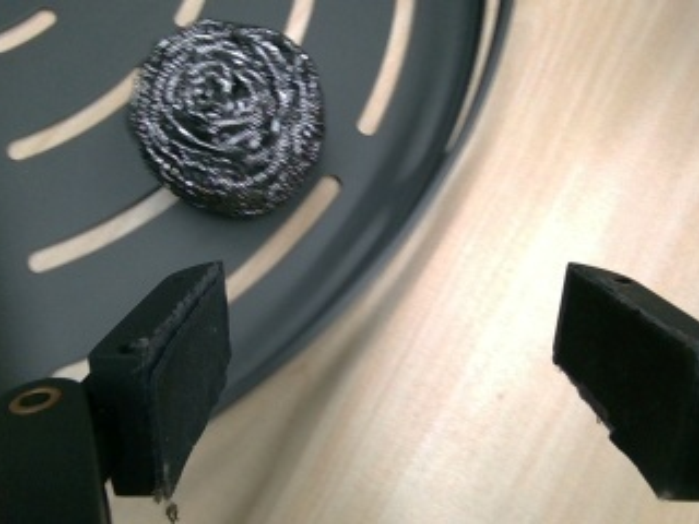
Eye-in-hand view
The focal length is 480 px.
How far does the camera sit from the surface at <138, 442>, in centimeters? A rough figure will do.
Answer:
7 cm
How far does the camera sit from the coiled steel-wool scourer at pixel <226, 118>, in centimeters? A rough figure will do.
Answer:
14 cm
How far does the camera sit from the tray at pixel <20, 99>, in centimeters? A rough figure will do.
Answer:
17 cm
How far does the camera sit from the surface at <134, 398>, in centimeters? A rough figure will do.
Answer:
7 cm
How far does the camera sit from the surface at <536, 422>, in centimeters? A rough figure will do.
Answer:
17 cm
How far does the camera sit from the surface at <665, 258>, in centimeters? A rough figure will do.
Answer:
19 cm
